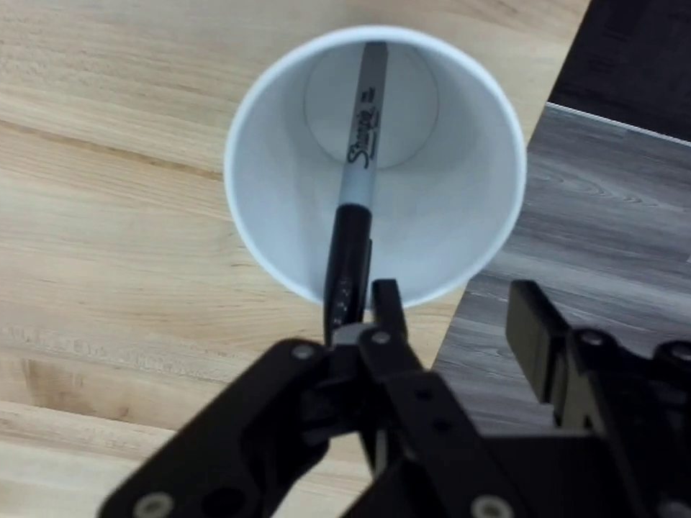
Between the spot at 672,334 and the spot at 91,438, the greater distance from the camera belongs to the spot at 672,334.
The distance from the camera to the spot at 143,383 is 34.6 centimetres.
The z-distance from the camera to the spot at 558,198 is 124.8 centimetres.
